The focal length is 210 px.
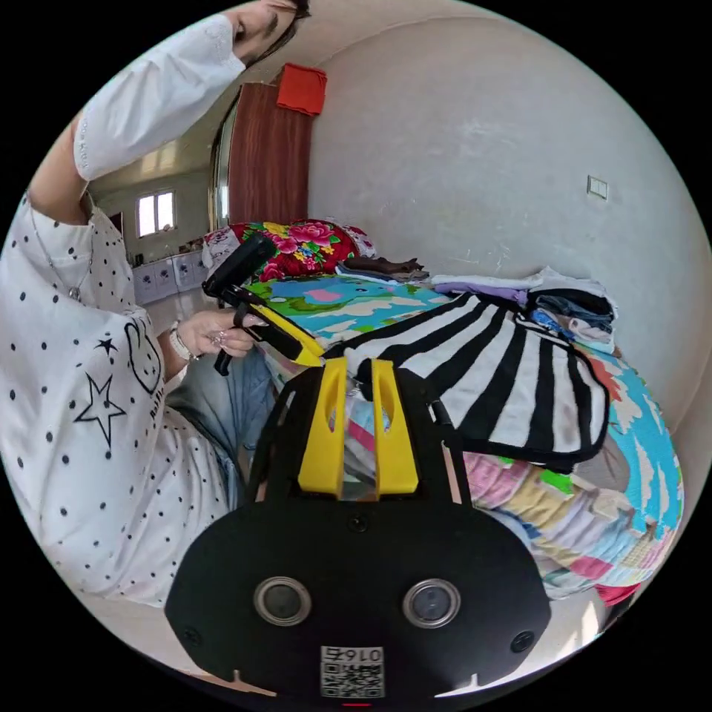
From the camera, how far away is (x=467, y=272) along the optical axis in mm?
969

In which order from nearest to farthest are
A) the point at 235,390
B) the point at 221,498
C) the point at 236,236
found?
the point at 221,498 → the point at 235,390 → the point at 236,236

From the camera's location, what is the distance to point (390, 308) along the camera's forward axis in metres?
0.573

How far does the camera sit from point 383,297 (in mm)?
694

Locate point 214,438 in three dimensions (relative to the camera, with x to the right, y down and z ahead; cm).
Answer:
(-30.2, 16.1, 35.9)

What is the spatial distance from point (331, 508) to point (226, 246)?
3.832 feet

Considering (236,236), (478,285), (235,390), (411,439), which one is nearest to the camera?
(411,439)

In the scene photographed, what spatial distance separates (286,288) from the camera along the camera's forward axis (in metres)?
0.748

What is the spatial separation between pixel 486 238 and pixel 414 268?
1.343 ft

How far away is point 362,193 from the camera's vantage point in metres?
1.179

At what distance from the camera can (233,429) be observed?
43.5 centimetres

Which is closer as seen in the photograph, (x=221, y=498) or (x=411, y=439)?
(x=411, y=439)

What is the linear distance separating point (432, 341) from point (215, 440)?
1.520 feet

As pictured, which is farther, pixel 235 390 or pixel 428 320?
pixel 235 390

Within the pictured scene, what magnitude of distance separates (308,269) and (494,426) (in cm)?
100.8

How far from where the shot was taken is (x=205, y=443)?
284 millimetres

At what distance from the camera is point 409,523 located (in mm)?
44

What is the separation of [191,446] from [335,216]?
5.670ft

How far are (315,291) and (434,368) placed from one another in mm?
579

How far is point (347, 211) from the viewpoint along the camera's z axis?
1323mm

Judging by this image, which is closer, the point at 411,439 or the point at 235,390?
the point at 411,439

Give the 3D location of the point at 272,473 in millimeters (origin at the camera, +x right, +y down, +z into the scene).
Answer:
(-29, 37, 60)

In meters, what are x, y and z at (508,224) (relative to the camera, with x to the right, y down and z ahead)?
(0.716, -0.653, 0.713)
